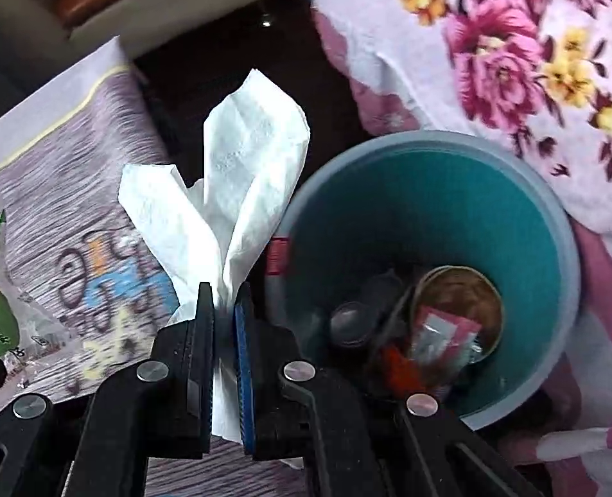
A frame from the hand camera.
Question: how far away is point [248, 156] from the camera in this shot
Answer: 125 mm

Question: Pick the farther one: point [547, 178] or point [279, 126].
Answer: point [547, 178]

Question: quick q: point [376, 253] farther from cam than point [138, 217]? Return a boolean.
Answer: true

